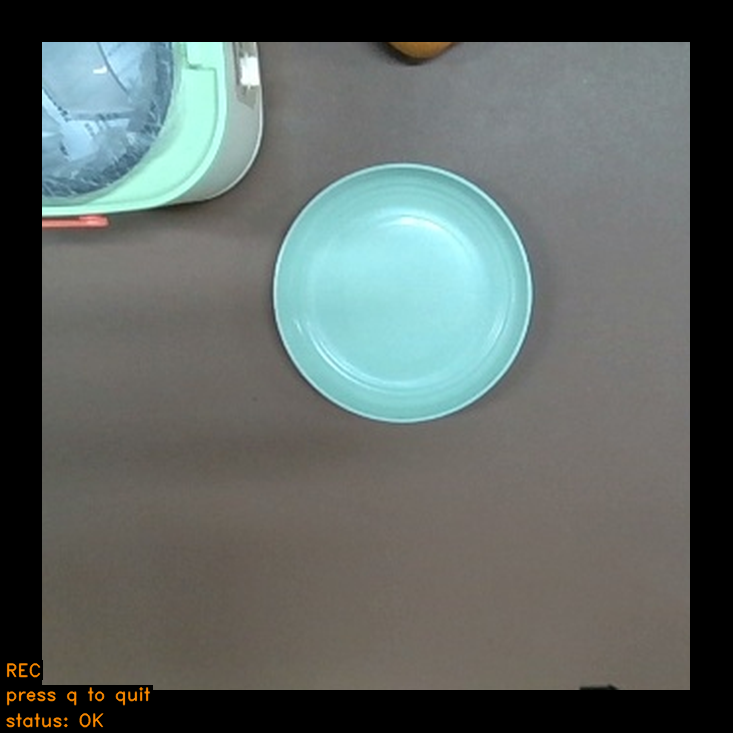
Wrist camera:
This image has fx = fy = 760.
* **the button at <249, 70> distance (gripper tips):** 16.7 inches
